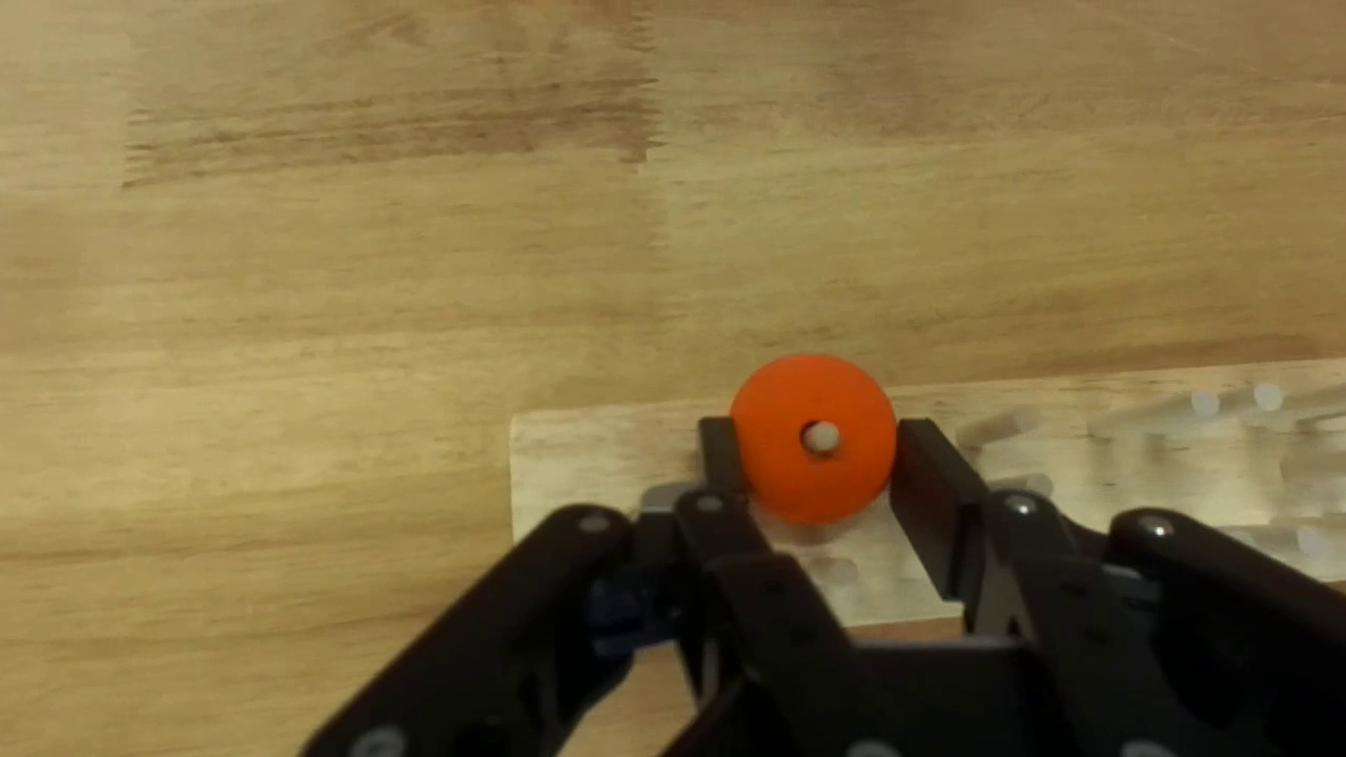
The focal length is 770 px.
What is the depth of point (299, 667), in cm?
17.0
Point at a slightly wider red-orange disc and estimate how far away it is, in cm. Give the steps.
Position in the image: (806, 390)
Opposite edges: (798, 356), (837, 518)
Size in the image = sqrt((837 - 798)^2 + (518 - 356)^2) = 167 px
True size: about 3.4 cm
Distance from the camera = focal length * true size / size in the image = 770 * 3.4 / 167 = 15.7 cm
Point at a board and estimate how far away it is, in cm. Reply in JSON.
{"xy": [591, 453], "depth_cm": 17.0}
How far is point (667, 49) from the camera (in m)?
0.212
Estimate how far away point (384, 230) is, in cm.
19.4
